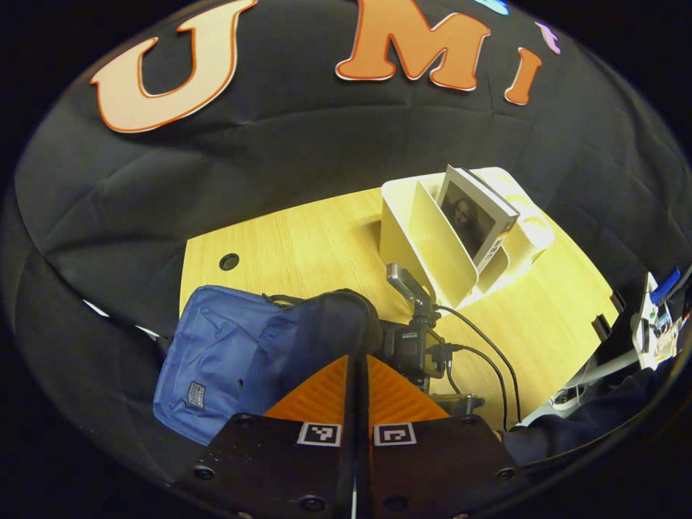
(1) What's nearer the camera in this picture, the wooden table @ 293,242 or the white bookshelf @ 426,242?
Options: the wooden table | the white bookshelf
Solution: the white bookshelf
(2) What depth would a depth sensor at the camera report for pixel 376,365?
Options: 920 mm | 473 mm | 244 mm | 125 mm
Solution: 125 mm
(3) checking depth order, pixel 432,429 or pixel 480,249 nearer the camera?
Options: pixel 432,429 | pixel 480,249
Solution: pixel 432,429
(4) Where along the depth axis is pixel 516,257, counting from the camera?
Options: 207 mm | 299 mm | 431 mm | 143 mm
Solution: 431 mm
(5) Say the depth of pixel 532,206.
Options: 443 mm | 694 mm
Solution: 443 mm
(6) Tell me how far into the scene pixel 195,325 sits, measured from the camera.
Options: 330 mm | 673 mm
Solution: 330 mm
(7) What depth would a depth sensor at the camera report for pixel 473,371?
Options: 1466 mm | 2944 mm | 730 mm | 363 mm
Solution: 363 mm
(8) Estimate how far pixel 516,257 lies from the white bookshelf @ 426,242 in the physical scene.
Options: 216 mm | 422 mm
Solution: 216 mm
